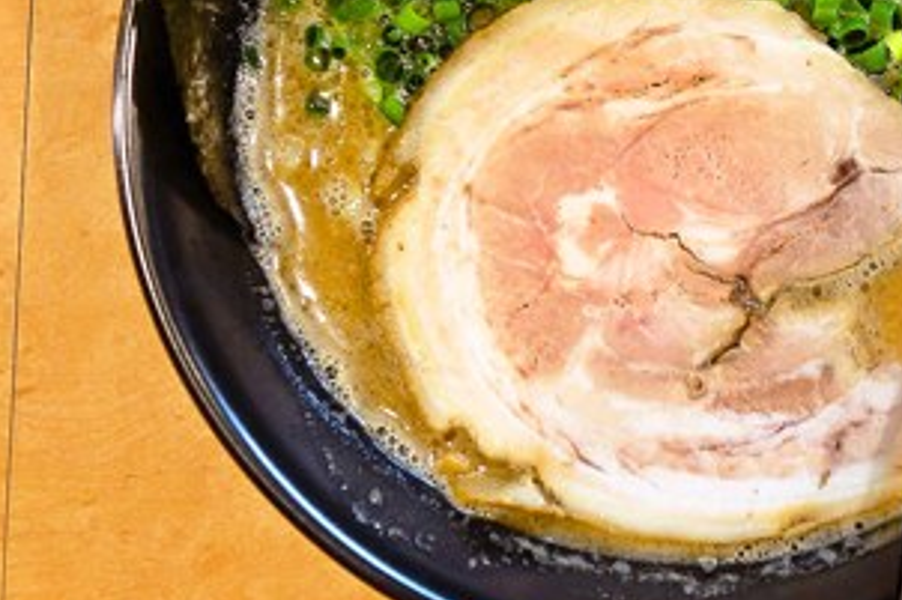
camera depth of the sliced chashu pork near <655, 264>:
46.2 centimetres
